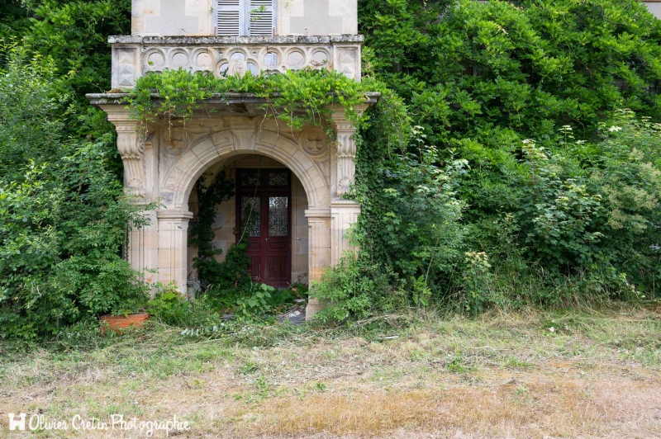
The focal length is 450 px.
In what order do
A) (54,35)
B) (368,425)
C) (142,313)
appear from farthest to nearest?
(54,35) > (142,313) > (368,425)

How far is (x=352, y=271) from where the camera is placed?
6.60 meters

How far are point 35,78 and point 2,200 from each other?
2.07 metres

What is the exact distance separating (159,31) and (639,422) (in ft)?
26.2

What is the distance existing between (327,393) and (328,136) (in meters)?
3.96

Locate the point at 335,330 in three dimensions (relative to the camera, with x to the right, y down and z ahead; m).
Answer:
(0.08, 1.59, 6.53)

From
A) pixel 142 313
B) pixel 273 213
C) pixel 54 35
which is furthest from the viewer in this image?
pixel 273 213

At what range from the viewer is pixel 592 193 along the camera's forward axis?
25.1 ft

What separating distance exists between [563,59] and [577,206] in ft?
12.0

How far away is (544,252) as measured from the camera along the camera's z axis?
7.55 m

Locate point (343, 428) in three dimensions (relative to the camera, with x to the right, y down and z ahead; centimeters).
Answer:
(11, 173, 375)

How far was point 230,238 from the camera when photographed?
9.89 meters

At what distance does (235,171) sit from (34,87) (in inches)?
162

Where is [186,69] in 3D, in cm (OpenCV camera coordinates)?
(-211, -220, 666)

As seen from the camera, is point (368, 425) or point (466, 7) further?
point (466, 7)

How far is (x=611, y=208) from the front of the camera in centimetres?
734

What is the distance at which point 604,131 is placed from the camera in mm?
8625

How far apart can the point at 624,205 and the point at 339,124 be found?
15.7 feet

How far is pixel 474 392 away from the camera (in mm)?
4418

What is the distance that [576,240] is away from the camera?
293 inches

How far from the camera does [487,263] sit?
7180mm

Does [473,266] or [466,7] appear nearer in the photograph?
[473,266]

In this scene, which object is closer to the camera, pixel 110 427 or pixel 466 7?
pixel 110 427
